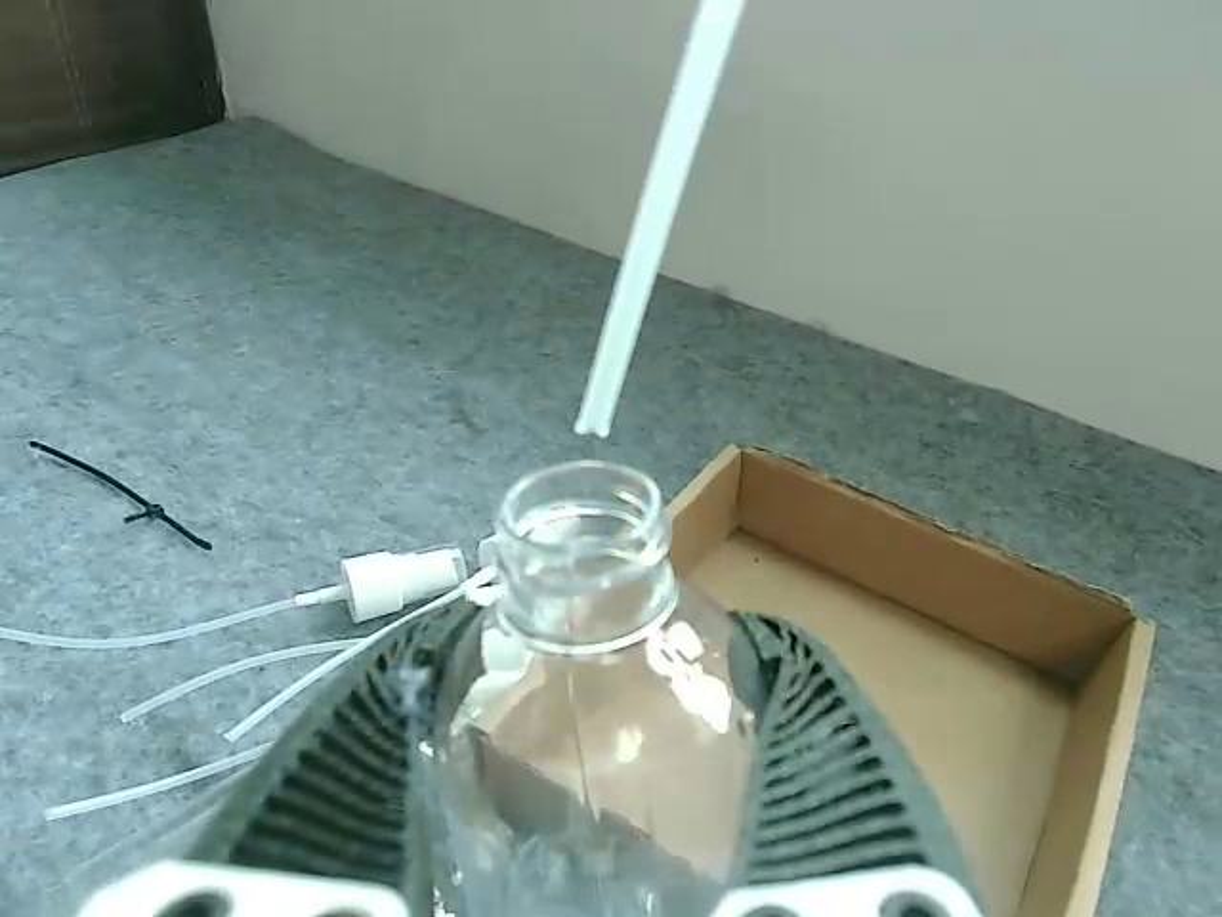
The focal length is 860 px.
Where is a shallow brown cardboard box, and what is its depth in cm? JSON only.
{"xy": [919, 648], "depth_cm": 31.6}
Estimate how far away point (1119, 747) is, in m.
0.240
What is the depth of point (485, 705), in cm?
10.1
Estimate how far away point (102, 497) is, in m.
0.350
